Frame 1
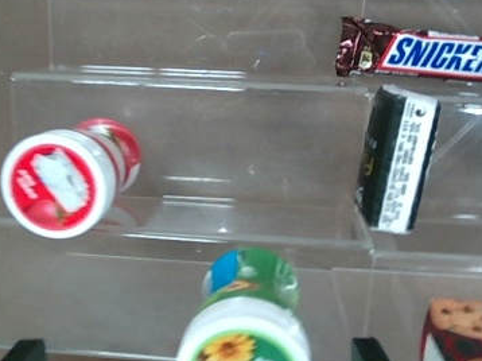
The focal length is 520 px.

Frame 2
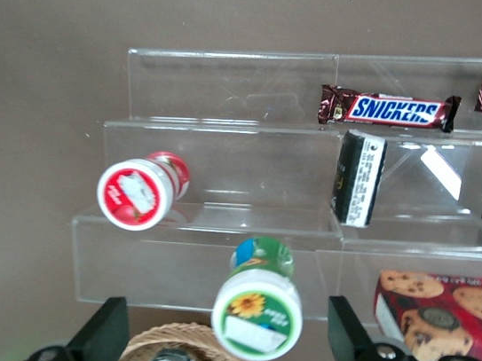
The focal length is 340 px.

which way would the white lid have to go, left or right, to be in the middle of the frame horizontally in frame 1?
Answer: right
